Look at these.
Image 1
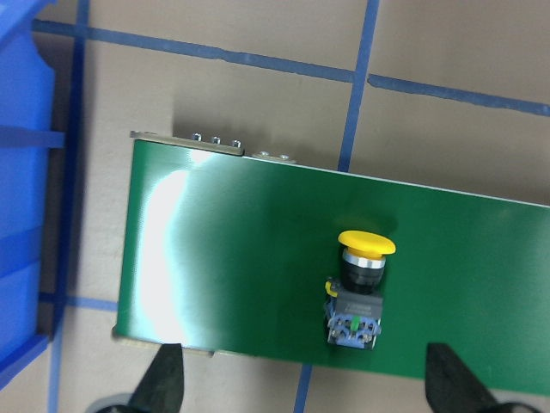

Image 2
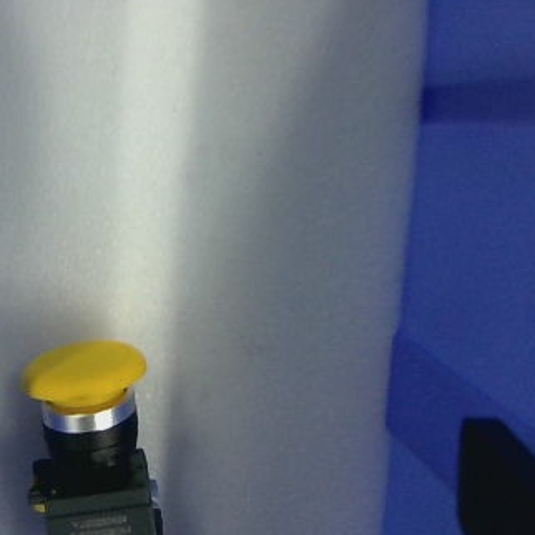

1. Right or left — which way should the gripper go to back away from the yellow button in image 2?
Right
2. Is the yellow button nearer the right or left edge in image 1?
Right
